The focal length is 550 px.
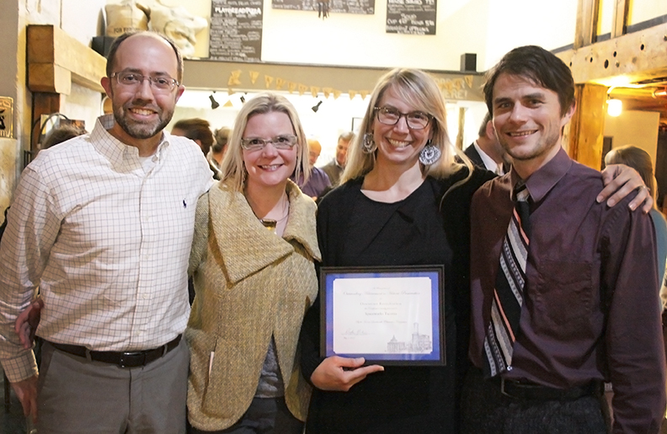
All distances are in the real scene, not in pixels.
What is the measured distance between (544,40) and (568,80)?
5977 millimetres

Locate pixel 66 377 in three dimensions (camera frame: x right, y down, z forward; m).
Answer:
(-0.86, 0.52, 1.78)

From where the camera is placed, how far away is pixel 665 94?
6.73m

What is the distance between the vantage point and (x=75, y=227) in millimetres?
1754

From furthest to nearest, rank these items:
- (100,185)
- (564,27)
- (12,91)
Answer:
1. (564,27)
2. (12,91)
3. (100,185)

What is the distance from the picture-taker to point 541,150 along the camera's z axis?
5.43 feet

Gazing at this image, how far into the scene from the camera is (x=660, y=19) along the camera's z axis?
500 centimetres

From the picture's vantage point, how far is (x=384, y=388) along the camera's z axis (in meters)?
1.86

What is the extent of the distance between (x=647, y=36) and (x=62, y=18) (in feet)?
18.1

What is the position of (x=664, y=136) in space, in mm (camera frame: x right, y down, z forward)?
(6849, -1658, 11406)

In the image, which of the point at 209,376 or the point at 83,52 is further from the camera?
the point at 83,52

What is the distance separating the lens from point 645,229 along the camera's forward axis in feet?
4.86

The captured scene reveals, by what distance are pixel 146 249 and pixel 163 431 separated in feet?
2.01

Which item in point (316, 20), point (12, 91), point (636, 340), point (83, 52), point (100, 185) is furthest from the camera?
point (316, 20)

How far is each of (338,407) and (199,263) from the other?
0.70 metres

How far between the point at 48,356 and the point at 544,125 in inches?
69.1

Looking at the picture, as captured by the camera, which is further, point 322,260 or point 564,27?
point 564,27

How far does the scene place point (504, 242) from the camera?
1.72 m

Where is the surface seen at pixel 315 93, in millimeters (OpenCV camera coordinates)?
(-249, -1701, 7562)

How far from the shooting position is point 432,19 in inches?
321

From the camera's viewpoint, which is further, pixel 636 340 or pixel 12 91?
pixel 12 91

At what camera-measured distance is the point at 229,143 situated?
2045mm

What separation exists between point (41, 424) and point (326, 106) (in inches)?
258
